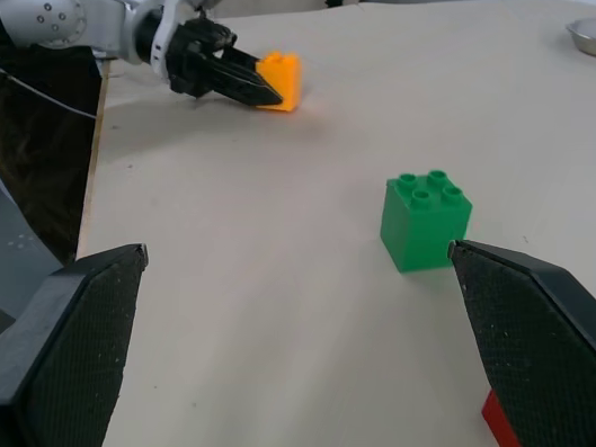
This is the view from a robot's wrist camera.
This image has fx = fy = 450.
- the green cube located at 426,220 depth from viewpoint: 21.8 centimeters.
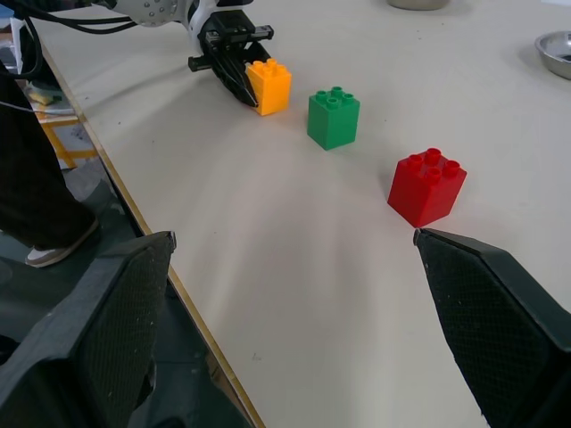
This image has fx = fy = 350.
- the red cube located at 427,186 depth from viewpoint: 21.8 centimeters.
